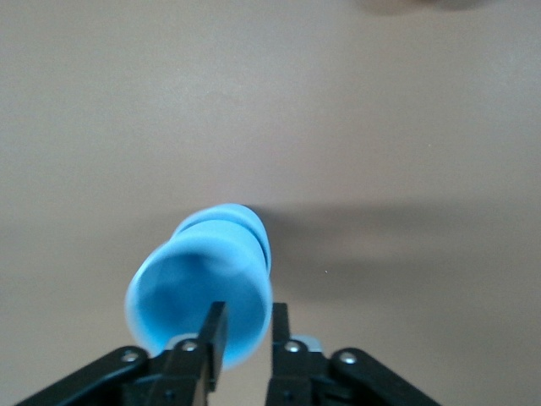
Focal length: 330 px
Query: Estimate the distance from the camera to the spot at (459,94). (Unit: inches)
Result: 12.5 inches.
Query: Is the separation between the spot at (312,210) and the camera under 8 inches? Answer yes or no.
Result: No.
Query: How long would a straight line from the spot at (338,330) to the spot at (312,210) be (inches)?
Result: 5.5 inches.
